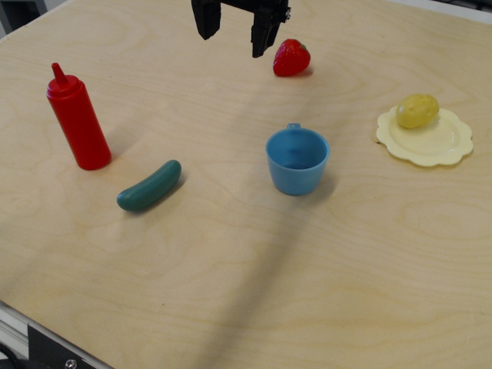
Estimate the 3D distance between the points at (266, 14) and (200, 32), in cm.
8.0
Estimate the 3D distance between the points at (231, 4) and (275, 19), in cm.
4.5
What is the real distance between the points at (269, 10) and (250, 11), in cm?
2.5
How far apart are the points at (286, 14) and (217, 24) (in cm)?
8.7
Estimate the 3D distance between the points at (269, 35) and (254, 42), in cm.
2.2
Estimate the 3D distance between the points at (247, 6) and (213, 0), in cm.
4.4
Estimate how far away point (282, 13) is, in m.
0.39
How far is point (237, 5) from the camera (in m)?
0.41
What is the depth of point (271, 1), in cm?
38.7
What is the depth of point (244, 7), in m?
0.41
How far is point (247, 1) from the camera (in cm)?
40.0
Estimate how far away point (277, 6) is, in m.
0.39
